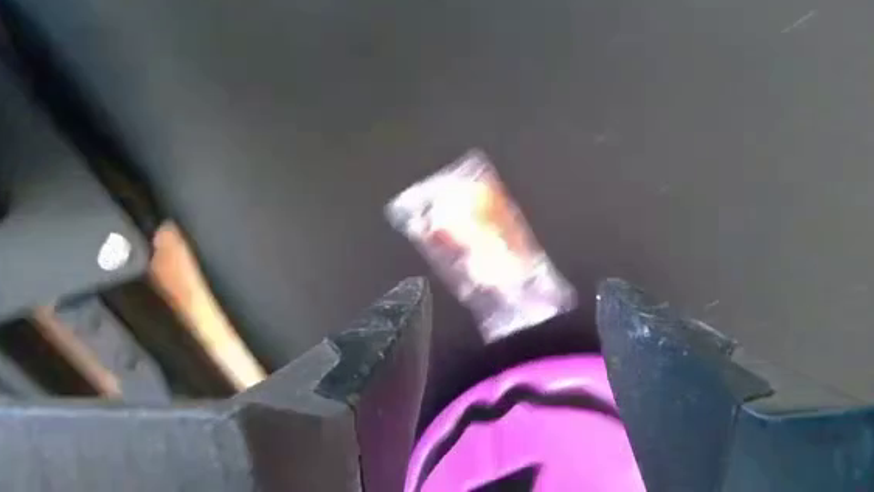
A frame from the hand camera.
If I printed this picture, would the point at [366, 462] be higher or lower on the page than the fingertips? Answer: lower
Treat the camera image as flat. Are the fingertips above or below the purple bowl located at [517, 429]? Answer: above
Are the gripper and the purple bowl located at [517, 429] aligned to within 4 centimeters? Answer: no
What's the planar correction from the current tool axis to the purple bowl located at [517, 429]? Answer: right: 0.005 meters; down: 0.074 meters
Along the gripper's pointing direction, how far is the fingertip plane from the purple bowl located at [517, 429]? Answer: around 0.043 meters
